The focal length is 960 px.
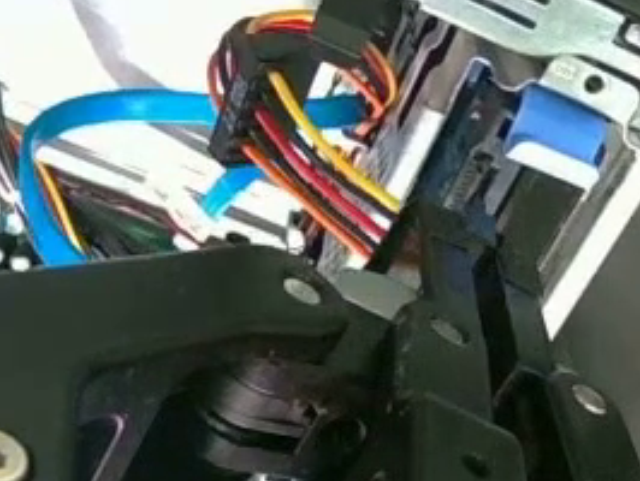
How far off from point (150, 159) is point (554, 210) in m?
0.197

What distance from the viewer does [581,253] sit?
0.181 meters

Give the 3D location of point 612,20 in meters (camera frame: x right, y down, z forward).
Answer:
(0.045, -0.034, 0.147)

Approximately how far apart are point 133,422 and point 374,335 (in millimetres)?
37

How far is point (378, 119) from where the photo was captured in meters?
0.237

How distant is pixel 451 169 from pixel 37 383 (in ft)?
0.379

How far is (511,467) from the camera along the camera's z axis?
0.091m

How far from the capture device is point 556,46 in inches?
5.88

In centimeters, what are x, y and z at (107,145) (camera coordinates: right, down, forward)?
(-7.3, -3.2, 34.3)

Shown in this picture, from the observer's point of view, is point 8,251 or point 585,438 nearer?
point 585,438

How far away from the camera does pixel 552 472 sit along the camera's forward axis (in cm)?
11.0

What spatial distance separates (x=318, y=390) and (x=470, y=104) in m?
0.083

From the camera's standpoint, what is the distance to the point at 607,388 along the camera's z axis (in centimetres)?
28.2

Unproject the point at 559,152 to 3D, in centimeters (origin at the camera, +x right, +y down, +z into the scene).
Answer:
(4.2, -1.5, 16.6)

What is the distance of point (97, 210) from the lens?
29.4cm

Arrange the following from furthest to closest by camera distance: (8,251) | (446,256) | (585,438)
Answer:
(8,251) → (446,256) → (585,438)

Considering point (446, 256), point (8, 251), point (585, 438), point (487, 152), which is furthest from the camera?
point (8, 251)

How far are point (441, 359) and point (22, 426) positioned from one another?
0.180 ft

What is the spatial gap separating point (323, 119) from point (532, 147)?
0.071 meters

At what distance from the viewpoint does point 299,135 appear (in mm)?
173

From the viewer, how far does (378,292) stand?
0.428 ft

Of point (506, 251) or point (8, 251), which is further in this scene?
point (8, 251)
